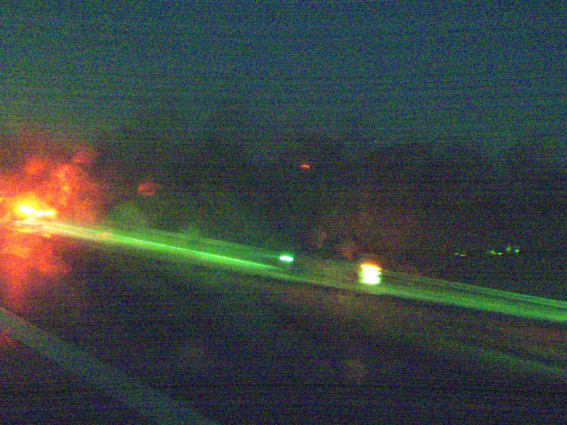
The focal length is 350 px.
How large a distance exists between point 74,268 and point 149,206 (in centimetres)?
3152

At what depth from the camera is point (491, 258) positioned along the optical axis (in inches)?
905

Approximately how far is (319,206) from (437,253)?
11455mm

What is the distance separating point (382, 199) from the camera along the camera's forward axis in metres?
25.9

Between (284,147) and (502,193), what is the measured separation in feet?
54.4

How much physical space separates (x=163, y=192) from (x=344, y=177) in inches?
769

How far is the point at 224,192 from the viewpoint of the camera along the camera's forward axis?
111ft

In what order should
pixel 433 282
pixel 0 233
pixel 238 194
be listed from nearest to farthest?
pixel 0 233 < pixel 433 282 < pixel 238 194

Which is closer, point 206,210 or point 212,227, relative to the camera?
point 212,227

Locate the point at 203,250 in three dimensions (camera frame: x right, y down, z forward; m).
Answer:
(-5.53, 2.56, 24.22)

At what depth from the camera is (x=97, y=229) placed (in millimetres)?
28309

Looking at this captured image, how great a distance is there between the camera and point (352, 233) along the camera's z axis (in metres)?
29.3

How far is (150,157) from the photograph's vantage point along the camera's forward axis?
36.7 m

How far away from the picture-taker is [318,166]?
100 ft

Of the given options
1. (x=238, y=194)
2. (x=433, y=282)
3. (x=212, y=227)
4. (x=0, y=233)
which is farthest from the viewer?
(x=238, y=194)

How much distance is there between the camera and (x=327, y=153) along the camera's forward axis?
1022 inches

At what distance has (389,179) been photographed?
27.8 meters

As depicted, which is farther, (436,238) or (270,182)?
(270,182)

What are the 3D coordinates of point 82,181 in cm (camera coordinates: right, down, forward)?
(-2222, -326, 3842)

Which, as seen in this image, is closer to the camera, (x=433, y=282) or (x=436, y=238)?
(x=433, y=282)

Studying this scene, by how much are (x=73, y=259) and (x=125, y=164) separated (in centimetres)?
3607

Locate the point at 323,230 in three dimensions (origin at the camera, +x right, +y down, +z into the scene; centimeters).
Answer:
(362, 153, 3171)

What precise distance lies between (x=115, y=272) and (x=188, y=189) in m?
25.4
